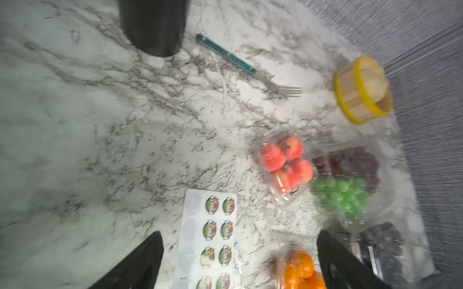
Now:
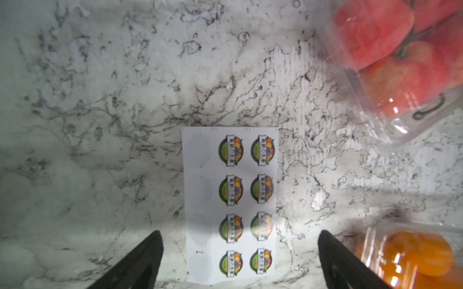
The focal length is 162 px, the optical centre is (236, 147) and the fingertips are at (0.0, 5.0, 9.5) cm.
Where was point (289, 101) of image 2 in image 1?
[242, 180]
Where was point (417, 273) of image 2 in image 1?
[300, 278]
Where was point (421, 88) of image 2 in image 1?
[291, 182]
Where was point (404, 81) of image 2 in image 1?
[285, 179]
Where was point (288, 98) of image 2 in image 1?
[241, 179]
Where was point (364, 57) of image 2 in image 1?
[271, 167]
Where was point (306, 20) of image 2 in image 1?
[250, 146]
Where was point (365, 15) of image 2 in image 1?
[271, 154]
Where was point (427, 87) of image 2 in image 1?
[292, 182]
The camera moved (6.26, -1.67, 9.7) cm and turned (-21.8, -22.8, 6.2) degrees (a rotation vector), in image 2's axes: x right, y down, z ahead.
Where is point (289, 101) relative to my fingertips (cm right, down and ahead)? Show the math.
Same point in image 1: (242, 180)
Lens distortion: small
Corrected for the turn = (242, 180) rotated by (21.8, 22.8, -6.2) degrees = (312, 112)
Parallax in x = 312 - 289 = 23 px
Pixels from centre = 312 - 236 = 76 px
Depth = (focal length * move right - pixels from centre * move ahead) / parallax = (162 * 6.26 - 76 * 9.7) / 23 = (1014.12 - 737.2) / 23 = 276.92 / 23 = 12.0 cm
Right of the camera ~ 3.9 cm
Down from the camera ~ -3.2 cm
From the fingertips = (right, down, depth) - fingertips = (3.9, -3.2, 12.0) - (0.0, 5.0, 9.5) = (3.9, -8.2, 2.5) cm
Between the fingers? no
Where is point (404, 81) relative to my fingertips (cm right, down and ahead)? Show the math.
Same point in image 1: (285, 179)
Lens distortion: small, but non-square pixels can throw off triangulation
Estimated depth ~ 8.8 cm
Right of the camera ~ 9.1 cm
Down from the camera ~ -3.4 cm
From the fingertips = (right, down, depth) - fingertips = (9.1, -3.4, 8.8) - (0.0, 5.0, 9.5) = (9.1, -8.4, -0.7) cm
Between the fingers? no
